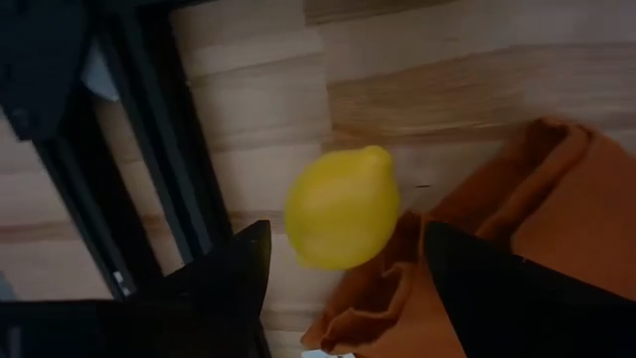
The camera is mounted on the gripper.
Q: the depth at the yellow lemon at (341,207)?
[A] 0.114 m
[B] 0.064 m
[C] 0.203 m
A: [A] 0.114 m
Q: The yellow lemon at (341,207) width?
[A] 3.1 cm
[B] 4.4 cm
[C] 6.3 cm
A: [B] 4.4 cm
